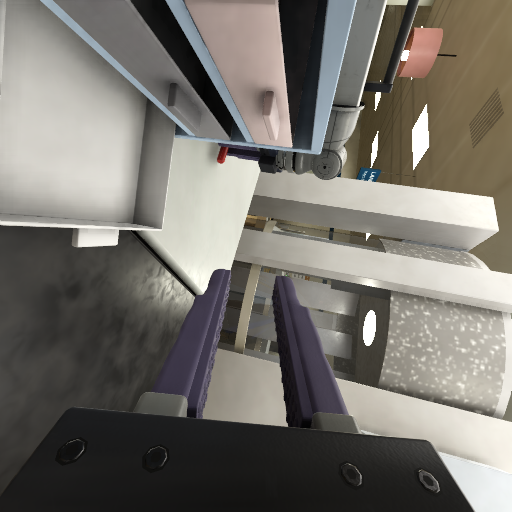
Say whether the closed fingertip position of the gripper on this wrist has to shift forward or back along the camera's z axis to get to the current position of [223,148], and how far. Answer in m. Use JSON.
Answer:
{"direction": "forward", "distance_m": 0.419}

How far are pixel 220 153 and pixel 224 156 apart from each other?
1.1 cm

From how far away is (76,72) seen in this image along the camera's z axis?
22.6 centimetres

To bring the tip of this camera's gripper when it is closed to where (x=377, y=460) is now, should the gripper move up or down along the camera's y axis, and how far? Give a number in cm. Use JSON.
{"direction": "down", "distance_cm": 2.3}

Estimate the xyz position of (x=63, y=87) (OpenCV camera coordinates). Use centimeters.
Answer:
(-16.4, -14.3, 21.7)

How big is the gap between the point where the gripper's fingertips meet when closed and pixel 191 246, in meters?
0.434

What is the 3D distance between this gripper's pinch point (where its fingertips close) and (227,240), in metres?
0.692

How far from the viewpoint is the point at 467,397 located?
1489 mm

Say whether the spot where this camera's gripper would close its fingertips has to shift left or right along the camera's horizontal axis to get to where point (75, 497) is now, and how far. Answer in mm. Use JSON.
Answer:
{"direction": "left", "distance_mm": 26}

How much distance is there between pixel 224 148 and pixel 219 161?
0.032m

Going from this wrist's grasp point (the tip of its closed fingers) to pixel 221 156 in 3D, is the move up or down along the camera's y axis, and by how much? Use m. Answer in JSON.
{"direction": "up", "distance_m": 0.245}

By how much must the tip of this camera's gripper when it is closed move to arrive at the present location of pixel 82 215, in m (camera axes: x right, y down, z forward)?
(-0.173, -0.060, 0.092)

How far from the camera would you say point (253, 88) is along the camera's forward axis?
0.184 m

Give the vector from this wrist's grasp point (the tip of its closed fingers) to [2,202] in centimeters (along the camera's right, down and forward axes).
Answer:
(-18.5, -5.8, 2.2)

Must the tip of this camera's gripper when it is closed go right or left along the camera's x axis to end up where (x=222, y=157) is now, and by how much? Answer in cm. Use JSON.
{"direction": "left", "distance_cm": 7.4}

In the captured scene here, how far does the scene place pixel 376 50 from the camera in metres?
12.853

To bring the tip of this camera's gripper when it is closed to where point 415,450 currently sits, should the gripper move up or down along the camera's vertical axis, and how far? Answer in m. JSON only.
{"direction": "down", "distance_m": 0.023}

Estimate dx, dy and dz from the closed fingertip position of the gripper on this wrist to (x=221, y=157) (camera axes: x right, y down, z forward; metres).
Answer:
(-0.076, -0.242, 0.414)

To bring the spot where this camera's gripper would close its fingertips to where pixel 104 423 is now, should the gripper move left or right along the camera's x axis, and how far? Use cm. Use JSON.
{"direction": "left", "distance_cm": 2.8}
